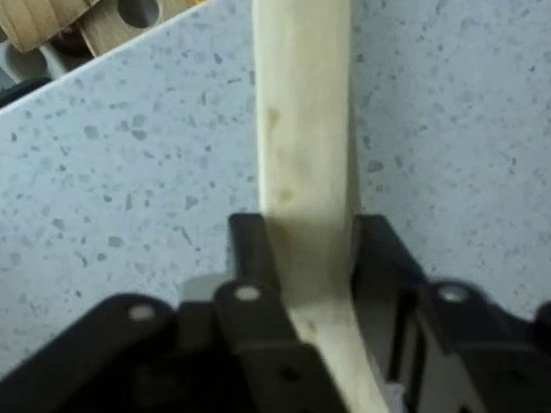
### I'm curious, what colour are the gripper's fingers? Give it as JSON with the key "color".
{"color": "black"}

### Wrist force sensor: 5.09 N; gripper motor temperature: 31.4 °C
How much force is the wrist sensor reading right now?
The wrist force sensor reads 5.09 N.

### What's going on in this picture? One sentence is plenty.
A robot gripper holds a long, pale wooden piece over a light speckled surface, with some other wooden items in the top-left corner.

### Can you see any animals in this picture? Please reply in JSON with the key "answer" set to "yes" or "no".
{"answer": "no"}

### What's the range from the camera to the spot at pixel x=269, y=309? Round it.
13cm

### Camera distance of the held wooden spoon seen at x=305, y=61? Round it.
16cm

